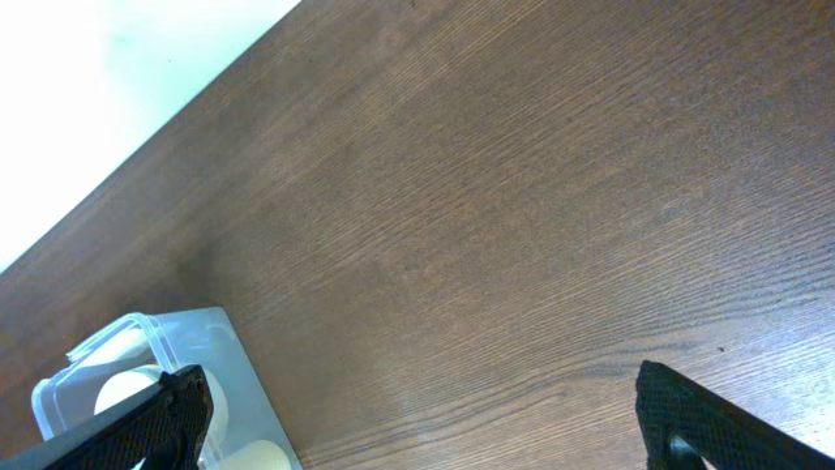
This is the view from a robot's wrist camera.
**Question:** Are my finger tips less than 20 inches off from the container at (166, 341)? Reply YES or NO.
**Answer:** YES

